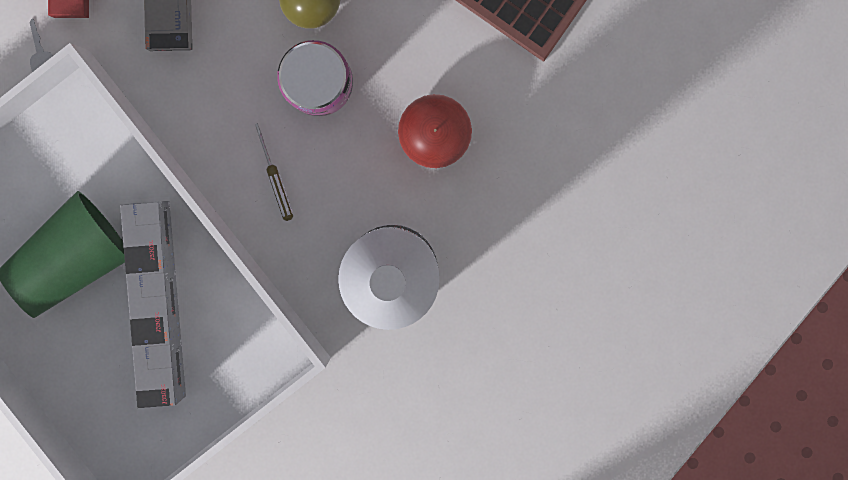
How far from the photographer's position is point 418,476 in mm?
2161

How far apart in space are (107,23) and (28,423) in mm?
396

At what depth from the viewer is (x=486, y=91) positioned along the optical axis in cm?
215.2

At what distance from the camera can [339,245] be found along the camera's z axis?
215.6 centimetres

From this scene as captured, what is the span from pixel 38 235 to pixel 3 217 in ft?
0.253

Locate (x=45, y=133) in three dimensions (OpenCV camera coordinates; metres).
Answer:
(-0.368, -0.104, 2.150)

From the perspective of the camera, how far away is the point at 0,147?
2.150 metres

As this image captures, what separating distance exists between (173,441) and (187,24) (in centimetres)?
40.5

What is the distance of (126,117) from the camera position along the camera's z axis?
2.033 metres

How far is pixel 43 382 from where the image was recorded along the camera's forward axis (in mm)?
2156

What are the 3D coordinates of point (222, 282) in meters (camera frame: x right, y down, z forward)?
(-0.196, 0.041, 2.154)

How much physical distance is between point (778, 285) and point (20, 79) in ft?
2.510

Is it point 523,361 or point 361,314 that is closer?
point 361,314

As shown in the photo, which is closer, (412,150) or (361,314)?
(361,314)

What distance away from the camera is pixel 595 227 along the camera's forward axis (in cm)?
215.5

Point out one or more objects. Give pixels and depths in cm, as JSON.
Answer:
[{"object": "box", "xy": [153, 303], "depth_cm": 206.5}, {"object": "bottle", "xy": [389, 277], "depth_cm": 184.5}]

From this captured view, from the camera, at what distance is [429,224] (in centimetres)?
215.5
